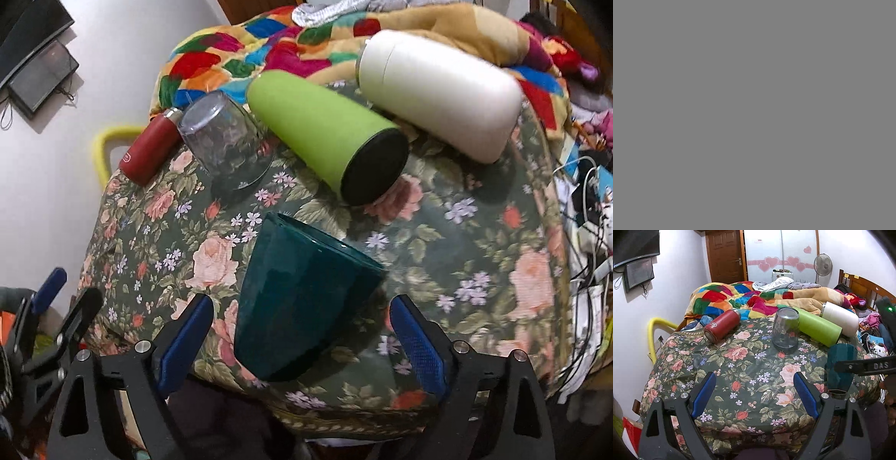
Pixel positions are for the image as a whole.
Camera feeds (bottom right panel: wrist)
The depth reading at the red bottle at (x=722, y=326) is 0.286 m.
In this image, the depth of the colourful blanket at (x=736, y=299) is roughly 0.790 m.
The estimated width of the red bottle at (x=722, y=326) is 0.058 m.
